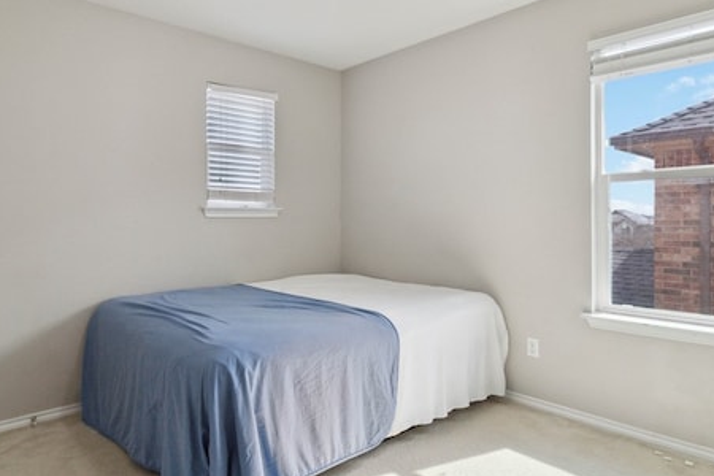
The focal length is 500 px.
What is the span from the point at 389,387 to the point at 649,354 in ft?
4.30

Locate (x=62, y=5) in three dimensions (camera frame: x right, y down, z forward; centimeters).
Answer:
(-163, -129, 263)

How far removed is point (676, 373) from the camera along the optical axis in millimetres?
2496

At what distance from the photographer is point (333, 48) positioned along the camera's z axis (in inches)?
143

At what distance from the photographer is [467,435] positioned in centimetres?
260

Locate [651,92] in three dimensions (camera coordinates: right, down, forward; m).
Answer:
(1.46, -0.73, 2.63)

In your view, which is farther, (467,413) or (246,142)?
(246,142)

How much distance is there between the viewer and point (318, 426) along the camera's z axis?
2042 millimetres

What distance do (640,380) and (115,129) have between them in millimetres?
3152

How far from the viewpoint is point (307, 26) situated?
320 cm

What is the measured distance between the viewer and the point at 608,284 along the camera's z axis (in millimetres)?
2780

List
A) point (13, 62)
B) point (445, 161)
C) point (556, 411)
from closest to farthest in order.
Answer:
point (13, 62), point (556, 411), point (445, 161)

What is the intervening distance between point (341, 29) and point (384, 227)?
146cm

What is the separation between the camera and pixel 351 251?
164 inches

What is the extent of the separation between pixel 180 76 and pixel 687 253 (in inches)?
118

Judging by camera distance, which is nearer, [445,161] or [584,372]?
[584,372]

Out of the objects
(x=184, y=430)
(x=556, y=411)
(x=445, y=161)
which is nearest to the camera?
(x=184, y=430)

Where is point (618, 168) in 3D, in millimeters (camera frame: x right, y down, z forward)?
(1358, -363, 2736)

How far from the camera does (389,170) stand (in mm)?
3830

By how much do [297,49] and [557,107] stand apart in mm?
1848

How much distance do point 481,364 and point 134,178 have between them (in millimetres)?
2339

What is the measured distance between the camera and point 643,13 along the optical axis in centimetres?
257

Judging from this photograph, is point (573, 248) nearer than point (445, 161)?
Yes
